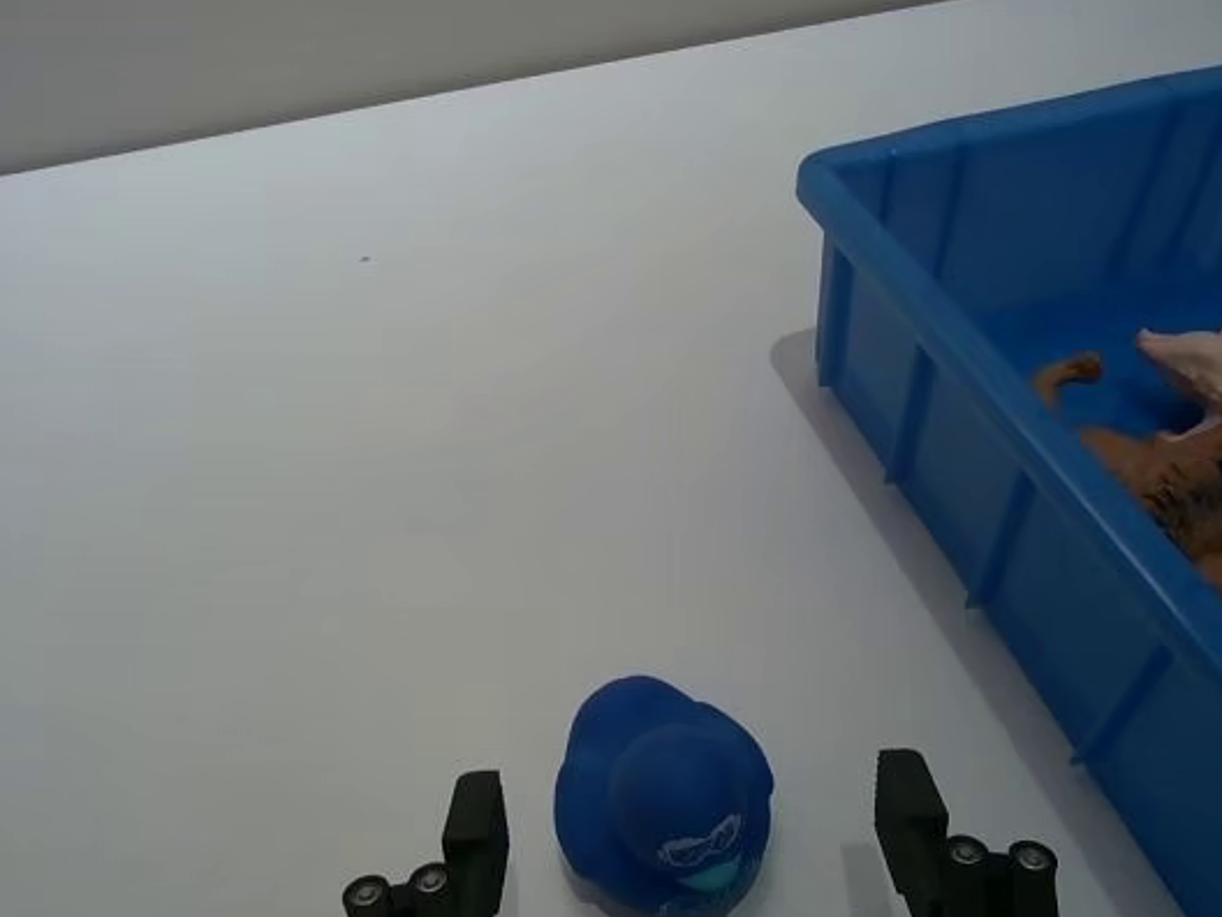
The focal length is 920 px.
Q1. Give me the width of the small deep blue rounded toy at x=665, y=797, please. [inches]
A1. 1.8 in

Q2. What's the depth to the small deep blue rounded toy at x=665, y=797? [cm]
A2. That's 16.3 cm.

